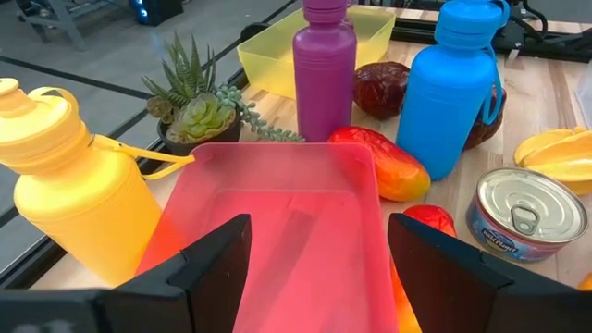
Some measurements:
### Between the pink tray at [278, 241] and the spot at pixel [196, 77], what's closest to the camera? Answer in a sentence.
Of the pink tray at [278, 241] and the spot at pixel [196, 77], nearest the camera position is the pink tray at [278, 241].

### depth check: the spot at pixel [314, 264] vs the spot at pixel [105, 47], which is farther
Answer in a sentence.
Measured from the camera, the farther of the spot at pixel [314, 264] and the spot at pixel [105, 47] is the spot at pixel [105, 47].

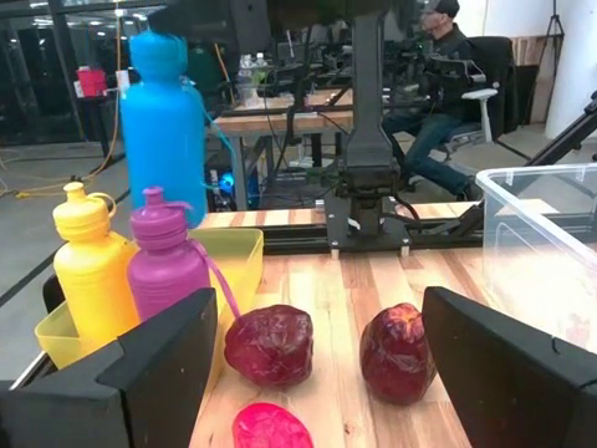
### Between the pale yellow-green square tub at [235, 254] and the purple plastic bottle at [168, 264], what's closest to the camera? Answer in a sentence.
Of the pale yellow-green square tub at [235, 254] and the purple plastic bottle at [168, 264], nearest the camera position is the purple plastic bottle.

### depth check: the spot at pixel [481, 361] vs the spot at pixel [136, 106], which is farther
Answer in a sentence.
Measured from the camera, the farther of the spot at pixel [481, 361] and the spot at pixel [136, 106] is the spot at pixel [136, 106].

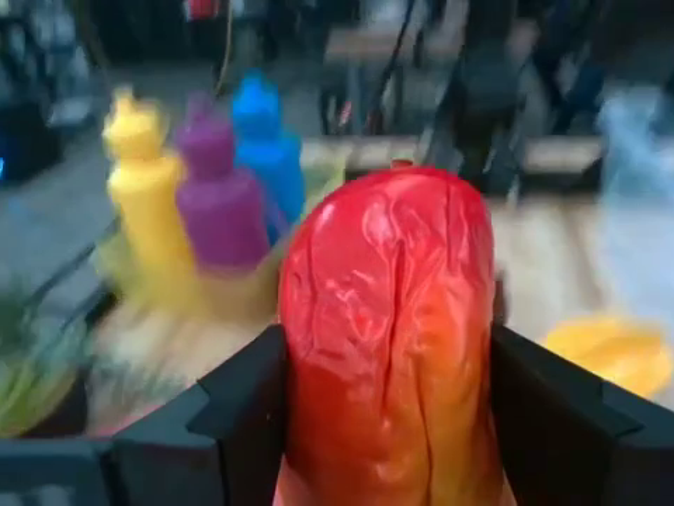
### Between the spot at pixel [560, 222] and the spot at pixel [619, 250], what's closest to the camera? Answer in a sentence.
Of the spot at pixel [560, 222] and the spot at pixel [619, 250], nearest the camera position is the spot at pixel [619, 250].

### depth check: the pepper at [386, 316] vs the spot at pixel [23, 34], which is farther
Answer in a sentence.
Measured from the camera, the farther of the pepper at [386, 316] and the spot at pixel [23, 34] is the spot at pixel [23, 34].

